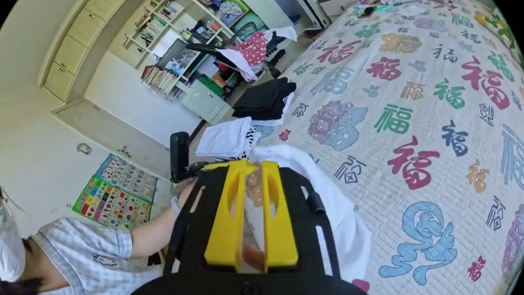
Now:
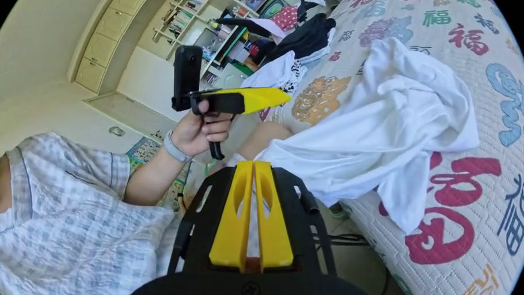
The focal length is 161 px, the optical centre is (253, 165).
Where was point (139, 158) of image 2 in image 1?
[107, 179]
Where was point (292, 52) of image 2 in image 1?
[248, 118]
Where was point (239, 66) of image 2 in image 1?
[207, 82]
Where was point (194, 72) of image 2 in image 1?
moved
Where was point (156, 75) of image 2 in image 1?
[124, 83]
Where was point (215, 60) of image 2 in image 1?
[183, 75]
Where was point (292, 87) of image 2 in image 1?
[245, 155]
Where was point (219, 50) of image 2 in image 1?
[188, 66]
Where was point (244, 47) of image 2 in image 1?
[214, 62]
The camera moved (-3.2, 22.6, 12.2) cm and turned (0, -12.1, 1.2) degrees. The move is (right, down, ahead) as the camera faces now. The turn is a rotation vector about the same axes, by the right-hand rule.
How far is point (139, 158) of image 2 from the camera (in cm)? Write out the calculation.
Same point in image 1: (107, 179)
Lens distortion: too large to triangulate
Estimated depth ≈ 134.4 cm
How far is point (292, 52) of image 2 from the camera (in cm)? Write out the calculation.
Same point in image 1: (248, 118)
Lens distortion: too large to triangulate
Estimated depth ≈ 50.1 cm
